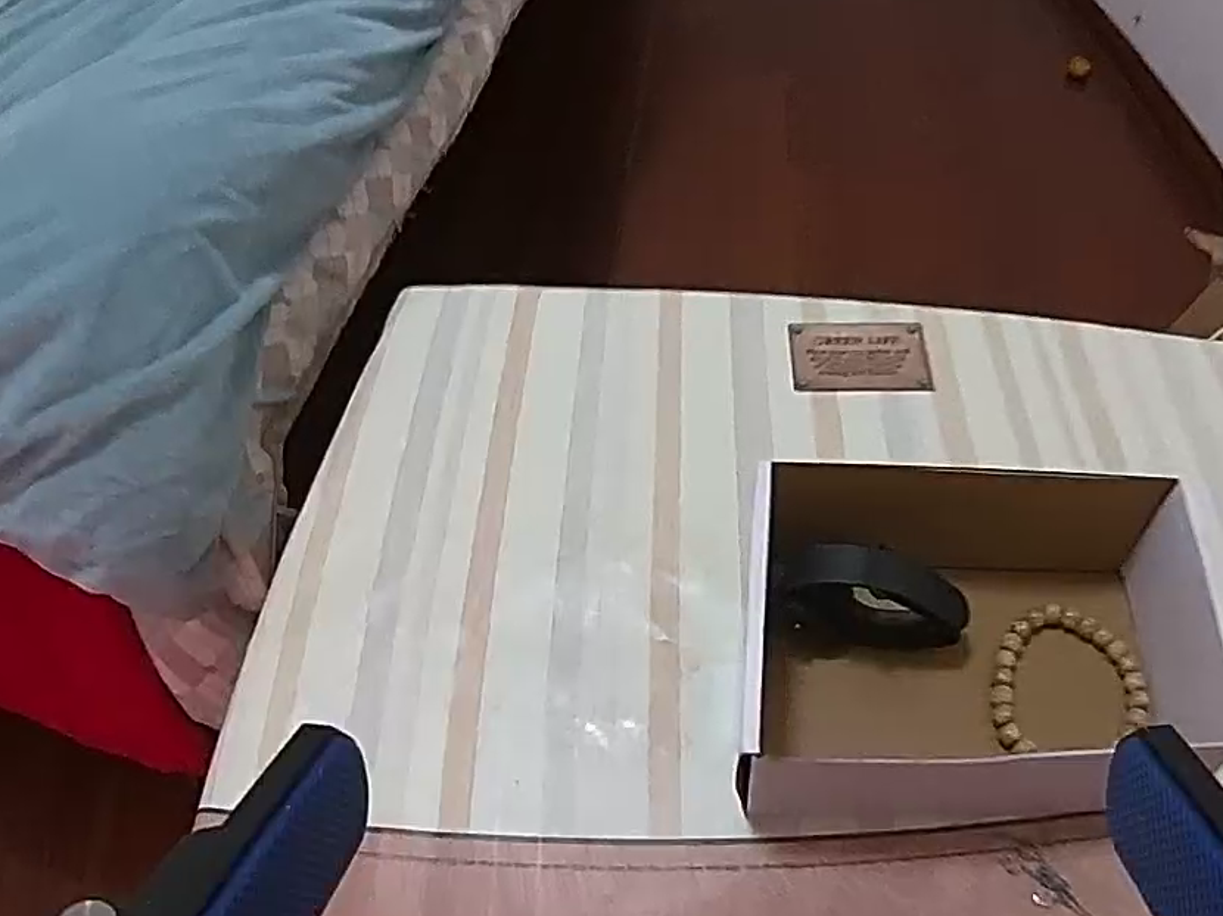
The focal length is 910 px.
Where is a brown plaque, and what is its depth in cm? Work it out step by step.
Pixel: (868, 355)
Endpoints: (792, 357), (927, 357)
Size in pixels = 927 − 792 = 135 px
True size ≈ 7.4 cm
Depth = focal length × true size ÷ size in pixels = 910 × 7.4 ÷ 135 = 49.9 cm
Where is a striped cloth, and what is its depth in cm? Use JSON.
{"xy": [507, 595], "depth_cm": 38.9}
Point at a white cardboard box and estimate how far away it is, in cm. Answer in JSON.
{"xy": [1023, 548], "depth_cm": 38.1}
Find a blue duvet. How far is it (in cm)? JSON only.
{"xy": [173, 9], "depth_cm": 53.4}
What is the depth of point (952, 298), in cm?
120.0
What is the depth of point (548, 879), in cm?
31.1
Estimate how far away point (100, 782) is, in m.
0.734
